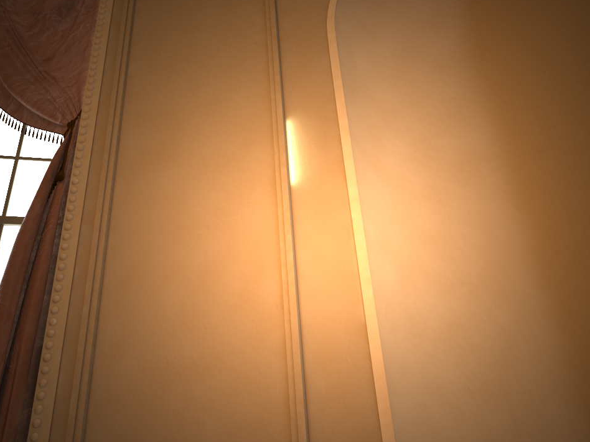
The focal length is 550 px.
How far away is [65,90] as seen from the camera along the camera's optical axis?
2.33 metres

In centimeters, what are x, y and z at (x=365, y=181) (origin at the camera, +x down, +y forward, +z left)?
(-12, 168, -21)

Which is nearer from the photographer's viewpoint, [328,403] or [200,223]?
[328,403]

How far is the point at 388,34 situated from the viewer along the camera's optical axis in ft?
7.20

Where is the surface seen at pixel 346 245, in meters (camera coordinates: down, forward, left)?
(0.07, 1.54, -0.14)

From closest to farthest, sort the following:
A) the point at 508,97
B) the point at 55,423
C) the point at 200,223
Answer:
the point at 55,423, the point at 200,223, the point at 508,97

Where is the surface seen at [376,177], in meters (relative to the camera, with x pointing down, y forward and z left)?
(-0.14, 1.75, -0.26)

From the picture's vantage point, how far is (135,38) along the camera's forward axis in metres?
2.40

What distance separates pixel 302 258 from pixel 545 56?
1166 millimetres

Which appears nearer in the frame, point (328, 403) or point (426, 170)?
point (328, 403)

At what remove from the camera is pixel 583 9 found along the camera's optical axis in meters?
1.83

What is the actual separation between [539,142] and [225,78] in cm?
115

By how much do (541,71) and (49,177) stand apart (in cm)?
179

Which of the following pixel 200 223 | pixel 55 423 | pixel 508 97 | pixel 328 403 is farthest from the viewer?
pixel 508 97

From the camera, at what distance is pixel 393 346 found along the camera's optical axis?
1.41m

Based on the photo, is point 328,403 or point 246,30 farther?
point 246,30

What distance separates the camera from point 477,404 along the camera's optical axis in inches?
57.7

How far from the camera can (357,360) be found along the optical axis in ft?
4.48

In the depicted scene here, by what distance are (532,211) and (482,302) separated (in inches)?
14.4

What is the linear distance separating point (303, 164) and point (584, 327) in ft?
3.14

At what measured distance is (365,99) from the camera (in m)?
1.94

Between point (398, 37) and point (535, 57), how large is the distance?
52 centimetres

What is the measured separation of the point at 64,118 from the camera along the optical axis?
2238 mm
